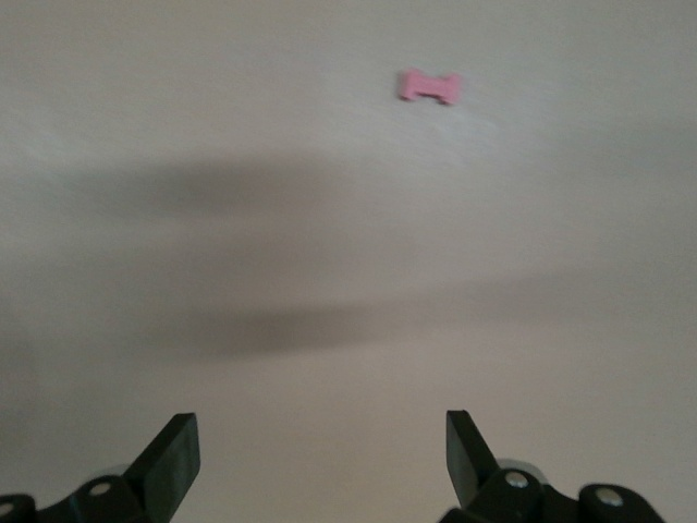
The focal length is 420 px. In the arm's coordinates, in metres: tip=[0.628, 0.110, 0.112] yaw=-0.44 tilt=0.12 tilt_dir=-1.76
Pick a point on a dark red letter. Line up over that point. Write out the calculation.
Dark red letter: pixel (428, 85)
Where the gripper would land: (327, 310)
Offset right in the picture: about 0.064 m
Offset up in the picture: about 0.141 m
Picture right, in the arm's axes = (cos(yaw), sin(yaw)) = (cos(-0.44), sin(-0.44)) = (0.905, -0.426)
Picture up, in the arm's axes = (-sin(yaw), cos(yaw)) = (0.426, 0.905)
Move = offset right * picture right + offset up * picture up = 0.064 * (0.905, -0.426) + 0.141 * (0.426, 0.905) = (0.118, 0.100) m
Goal = tip + move = (0.628, 0.110) + (0.118, 0.100) = (0.746, 0.210) m
Distance to move = sqrt(0.118^2 + 0.100^2) = 0.155 m
Lined up already (within 0.02 m)? 0.155 >= 0.02, so no
